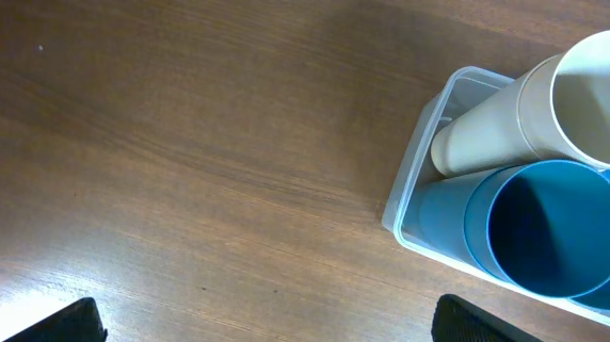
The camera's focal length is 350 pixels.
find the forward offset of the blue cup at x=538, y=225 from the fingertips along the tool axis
Approximately 17.5 cm.
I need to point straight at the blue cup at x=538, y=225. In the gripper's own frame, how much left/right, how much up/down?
The gripper should go 22.3 cm to the right and 7.9 cm down.
